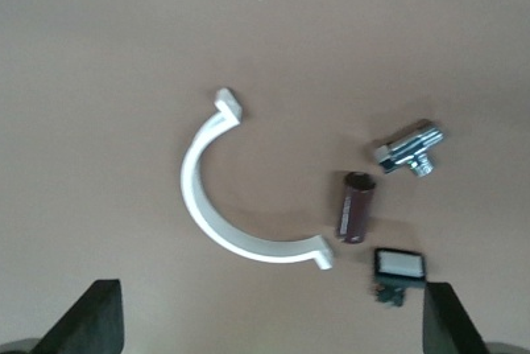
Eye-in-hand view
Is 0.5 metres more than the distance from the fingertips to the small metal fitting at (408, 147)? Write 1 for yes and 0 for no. 1
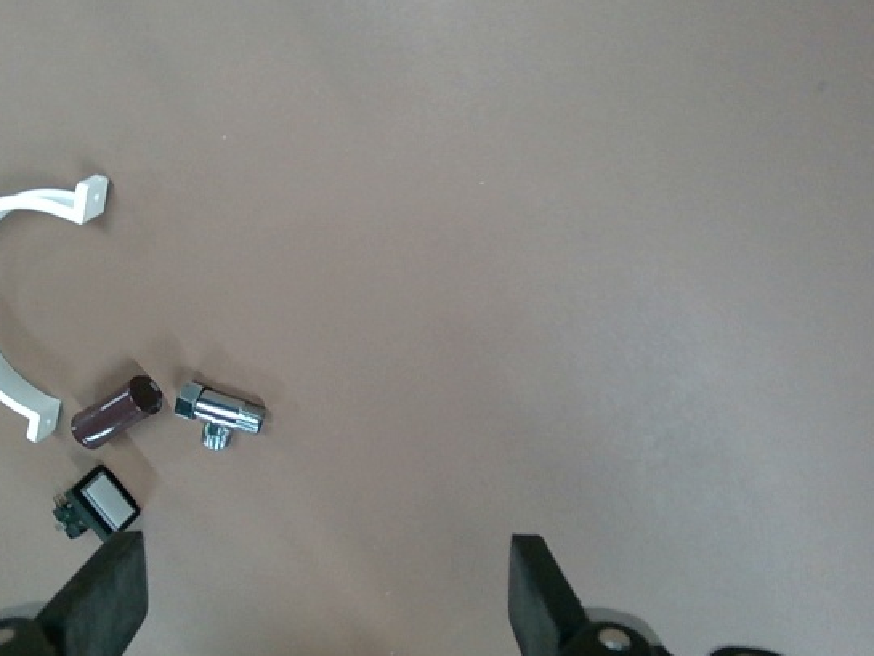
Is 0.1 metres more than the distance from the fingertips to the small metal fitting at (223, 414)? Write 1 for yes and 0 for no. 0
